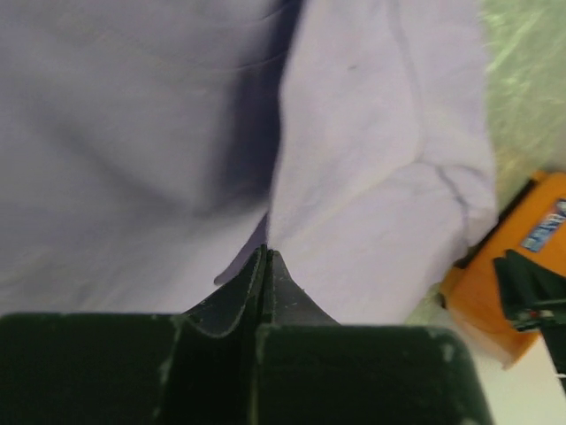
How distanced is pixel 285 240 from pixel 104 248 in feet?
0.409

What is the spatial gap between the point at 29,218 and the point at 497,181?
613mm

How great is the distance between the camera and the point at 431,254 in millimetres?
525

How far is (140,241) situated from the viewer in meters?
0.182

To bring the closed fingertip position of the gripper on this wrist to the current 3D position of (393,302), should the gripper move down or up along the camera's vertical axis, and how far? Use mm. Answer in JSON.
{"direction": "down", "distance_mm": 117}

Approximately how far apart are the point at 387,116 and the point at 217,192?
5.45 inches

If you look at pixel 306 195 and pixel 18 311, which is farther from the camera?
pixel 306 195

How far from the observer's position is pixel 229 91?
6.61 inches

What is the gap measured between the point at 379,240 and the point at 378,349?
35.5 cm

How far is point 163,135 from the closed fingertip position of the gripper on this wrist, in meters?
0.073

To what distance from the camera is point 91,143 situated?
0.452 ft

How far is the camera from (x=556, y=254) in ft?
1.927

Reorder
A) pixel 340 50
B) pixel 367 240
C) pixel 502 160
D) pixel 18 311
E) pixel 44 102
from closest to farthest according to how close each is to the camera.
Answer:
pixel 44 102 < pixel 18 311 < pixel 340 50 < pixel 367 240 < pixel 502 160

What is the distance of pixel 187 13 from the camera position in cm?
13.6

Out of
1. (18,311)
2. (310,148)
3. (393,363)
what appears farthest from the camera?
(310,148)

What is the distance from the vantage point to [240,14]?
0.490ft

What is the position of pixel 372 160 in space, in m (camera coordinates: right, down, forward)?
(0.069, -0.041, 0.264)

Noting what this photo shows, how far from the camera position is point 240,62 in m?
0.163

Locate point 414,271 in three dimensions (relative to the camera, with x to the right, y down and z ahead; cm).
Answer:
(19.8, 8.5, 51.6)

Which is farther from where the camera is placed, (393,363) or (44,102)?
(44,102)

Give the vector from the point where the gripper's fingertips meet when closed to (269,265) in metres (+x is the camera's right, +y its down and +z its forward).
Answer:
(0.002, 0.000, -0.028)

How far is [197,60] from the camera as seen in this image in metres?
0.149

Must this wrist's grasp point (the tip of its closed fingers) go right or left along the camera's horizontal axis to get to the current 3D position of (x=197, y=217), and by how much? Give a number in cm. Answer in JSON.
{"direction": "left", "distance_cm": 4.2}

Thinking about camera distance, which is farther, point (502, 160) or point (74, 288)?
point (502, 160)

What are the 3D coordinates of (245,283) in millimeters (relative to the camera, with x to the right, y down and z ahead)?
(-11, 20, 101)

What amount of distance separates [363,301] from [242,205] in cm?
29.1

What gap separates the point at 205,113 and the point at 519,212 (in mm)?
689
